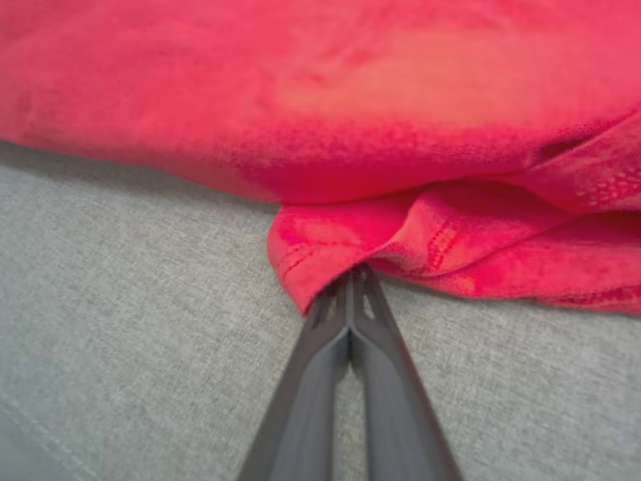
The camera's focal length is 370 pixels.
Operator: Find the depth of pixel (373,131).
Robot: 9.6 cm
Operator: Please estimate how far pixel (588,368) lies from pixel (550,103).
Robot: 7.1 cm
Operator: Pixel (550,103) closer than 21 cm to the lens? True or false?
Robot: true
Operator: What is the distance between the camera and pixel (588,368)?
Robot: 9.4 cm
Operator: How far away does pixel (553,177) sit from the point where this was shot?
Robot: 8.9 cm
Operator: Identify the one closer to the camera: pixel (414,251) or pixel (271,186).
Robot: pixel (414,251)
